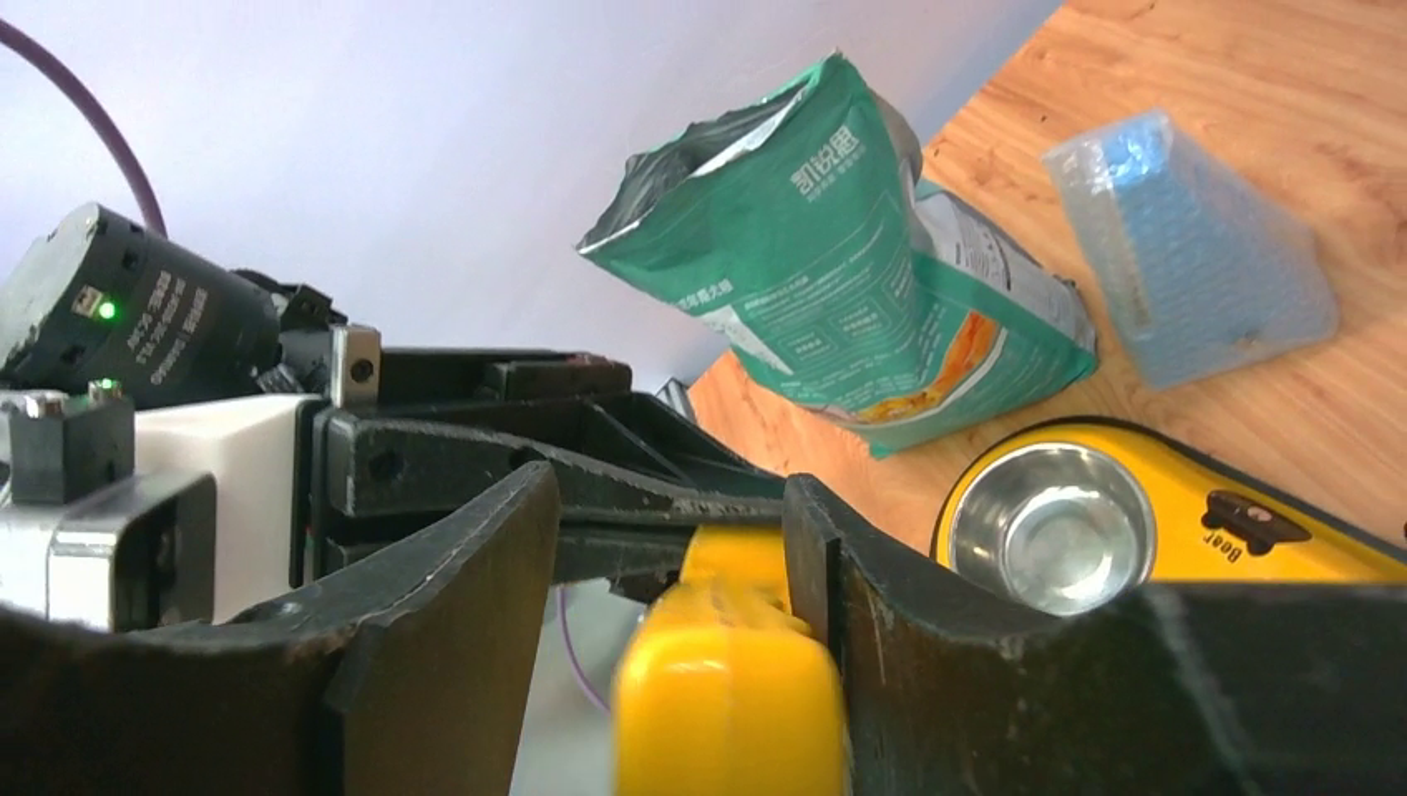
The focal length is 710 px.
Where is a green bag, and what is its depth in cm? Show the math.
Position in the image: (891, 315)
Endpoints: (752, 375), (937, 189)
Apparent size = sqrt((937 - 752)**2 + (375 - 189)**2) = 262 px
Real size ~ 17.4 cm
Depth = focal length * real size / apparent size = 710 * 17.4 / 262 = 47.2 cm
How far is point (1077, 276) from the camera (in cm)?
59.7
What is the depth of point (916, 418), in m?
0.514
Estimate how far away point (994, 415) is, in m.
0.570
